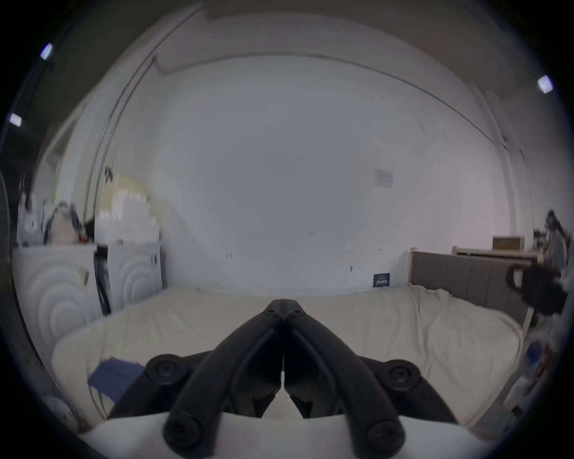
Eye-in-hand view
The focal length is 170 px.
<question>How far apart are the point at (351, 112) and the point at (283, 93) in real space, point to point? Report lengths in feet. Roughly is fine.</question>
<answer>around 2 ft</answer>
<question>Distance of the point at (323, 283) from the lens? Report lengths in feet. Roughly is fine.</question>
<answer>around 4 ft</answer>
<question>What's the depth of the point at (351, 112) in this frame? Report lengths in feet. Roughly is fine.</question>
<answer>around 4 ft</answer>
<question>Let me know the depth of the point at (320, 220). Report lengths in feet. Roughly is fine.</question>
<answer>around 4 ft</answer>
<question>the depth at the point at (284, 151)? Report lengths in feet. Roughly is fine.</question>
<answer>around 4 ft</answer>
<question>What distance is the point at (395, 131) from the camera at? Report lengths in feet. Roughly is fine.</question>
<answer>around 5 ft</answer>
